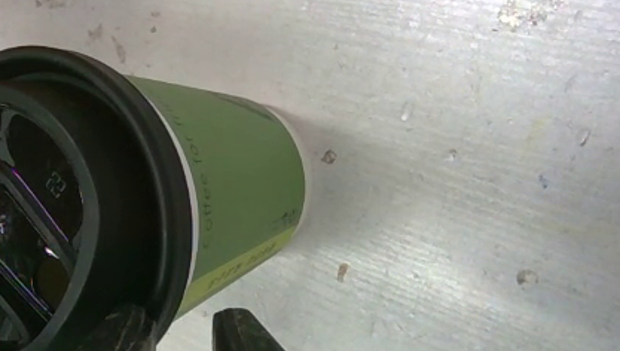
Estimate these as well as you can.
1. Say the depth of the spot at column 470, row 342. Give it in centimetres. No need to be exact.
23 cm
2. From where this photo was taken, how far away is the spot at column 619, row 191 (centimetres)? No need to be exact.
21 cm
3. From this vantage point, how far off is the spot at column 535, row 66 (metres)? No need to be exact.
0.22 m
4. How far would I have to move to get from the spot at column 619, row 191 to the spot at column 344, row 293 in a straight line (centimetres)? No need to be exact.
10 cm
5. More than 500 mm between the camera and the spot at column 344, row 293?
No
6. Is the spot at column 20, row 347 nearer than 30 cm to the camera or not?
Yes
